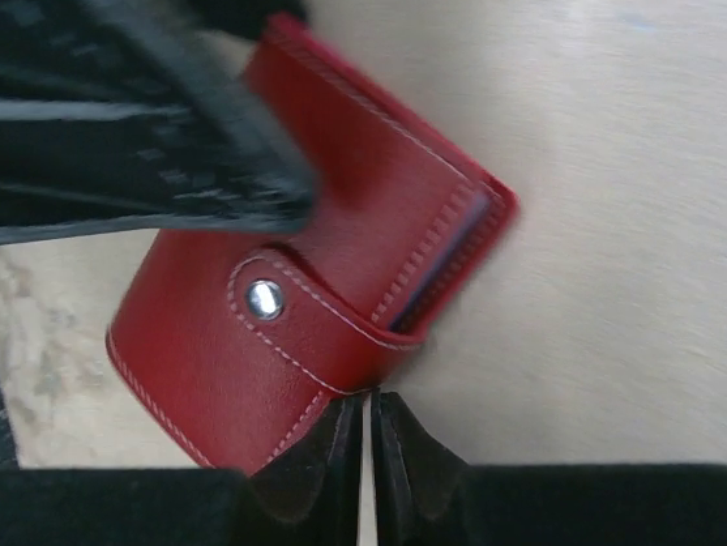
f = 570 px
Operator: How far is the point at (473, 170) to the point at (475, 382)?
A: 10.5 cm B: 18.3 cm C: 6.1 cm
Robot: C: 6.1 cm
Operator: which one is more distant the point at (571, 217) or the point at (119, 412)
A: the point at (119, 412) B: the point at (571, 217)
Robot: A: the point at (119, 412)
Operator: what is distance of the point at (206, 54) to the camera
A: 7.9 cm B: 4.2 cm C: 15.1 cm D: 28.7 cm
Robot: A: 7.9 cm
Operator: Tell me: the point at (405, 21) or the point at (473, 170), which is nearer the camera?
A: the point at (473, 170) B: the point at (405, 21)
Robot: A: the point at (473, 170)
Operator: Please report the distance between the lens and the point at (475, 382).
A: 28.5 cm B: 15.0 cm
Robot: B: 15.0 cm
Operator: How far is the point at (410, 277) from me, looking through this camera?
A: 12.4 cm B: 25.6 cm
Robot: A: 12.4 cm
